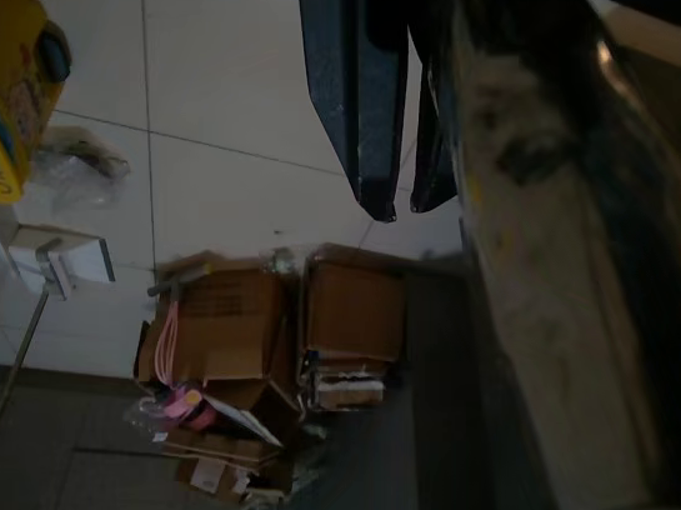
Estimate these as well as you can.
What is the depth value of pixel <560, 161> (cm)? 5.8
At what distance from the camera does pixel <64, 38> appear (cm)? 83.7
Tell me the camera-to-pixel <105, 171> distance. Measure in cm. 102.9
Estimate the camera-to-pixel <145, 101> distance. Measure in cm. 92.6
